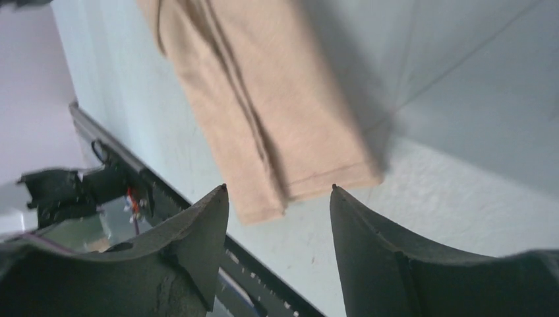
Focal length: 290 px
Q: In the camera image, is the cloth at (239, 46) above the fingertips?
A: Yes.
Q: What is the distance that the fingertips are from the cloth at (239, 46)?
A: I'd put it at 136 millimeters.
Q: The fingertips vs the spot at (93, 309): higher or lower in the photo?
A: The fingertips are higher in the photo.
